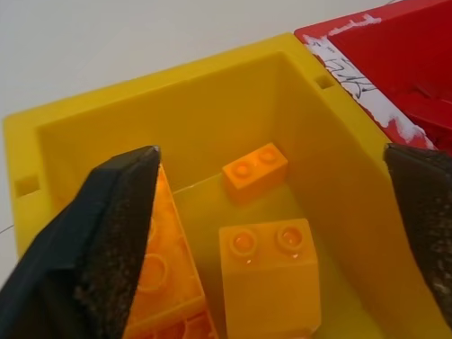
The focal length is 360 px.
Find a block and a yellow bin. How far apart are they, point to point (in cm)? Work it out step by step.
Block: pixel (269, 275), depth: about 12.6 cm
Yellow bin: pixel (181, 101), depth: about 14.5 cm
Difference in the image plane: about 7.2 cm
Depth difference = 14.5 - 12.6 = 1.9 cm
Distance = sqrt(difference in the image plane^2 + depth difference^2) = sqrt(7.2^2 + 1.9^2) = 7.4 cm
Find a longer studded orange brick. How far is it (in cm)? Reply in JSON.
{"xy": [161, 281], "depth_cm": 12.2}
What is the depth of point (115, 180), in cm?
7.3
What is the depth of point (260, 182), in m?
0.18
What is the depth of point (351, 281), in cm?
15.6
